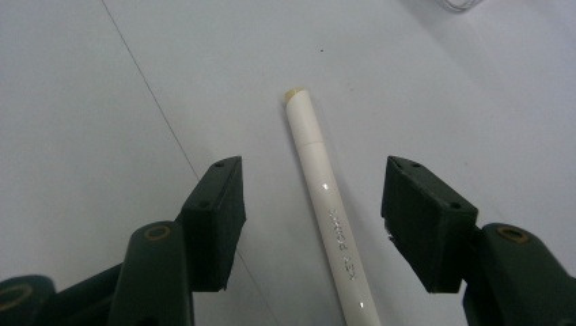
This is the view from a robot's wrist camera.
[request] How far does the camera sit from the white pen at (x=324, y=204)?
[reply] Somewhere near 12.7 centimeters.
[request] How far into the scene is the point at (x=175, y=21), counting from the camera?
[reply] About 15.9 centimeters from the camera.
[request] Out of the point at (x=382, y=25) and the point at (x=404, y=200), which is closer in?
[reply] The point at (x=404, y=200) is closest.
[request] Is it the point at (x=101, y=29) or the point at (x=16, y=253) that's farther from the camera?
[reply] It would be the point at (x=101, y=29).
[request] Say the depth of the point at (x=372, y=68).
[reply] About 15.2 centimeters from the camera.
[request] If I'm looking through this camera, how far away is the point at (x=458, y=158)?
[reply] It's roughly 14.1 centimeters from the lens.
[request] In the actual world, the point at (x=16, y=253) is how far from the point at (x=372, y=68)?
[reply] Close to 18.8 centimeters.
